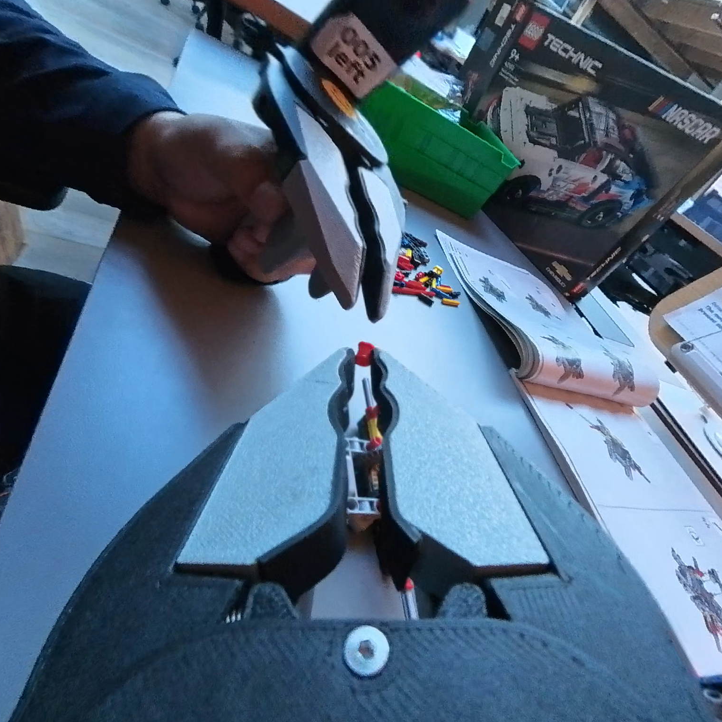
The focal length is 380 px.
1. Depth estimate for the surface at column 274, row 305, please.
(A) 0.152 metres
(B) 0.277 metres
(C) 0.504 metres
(B) 0.277 metres
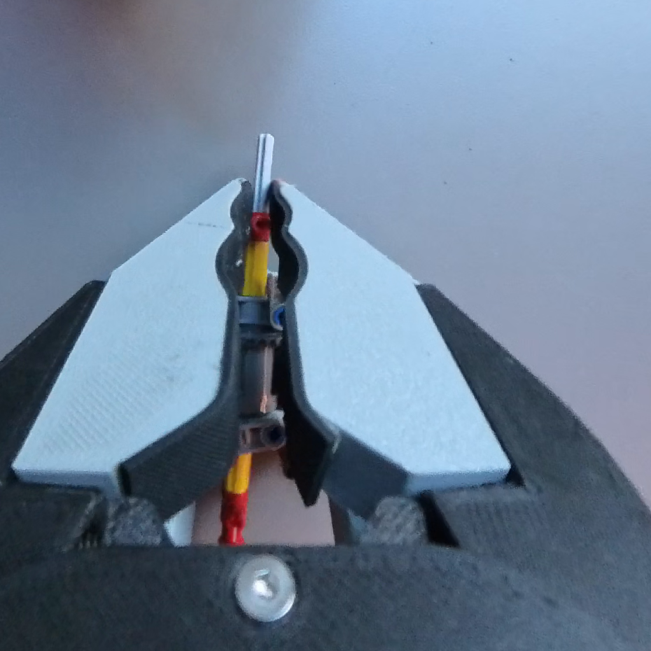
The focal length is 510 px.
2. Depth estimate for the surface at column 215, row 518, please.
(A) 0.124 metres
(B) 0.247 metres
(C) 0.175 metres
(C) 0.175 metres
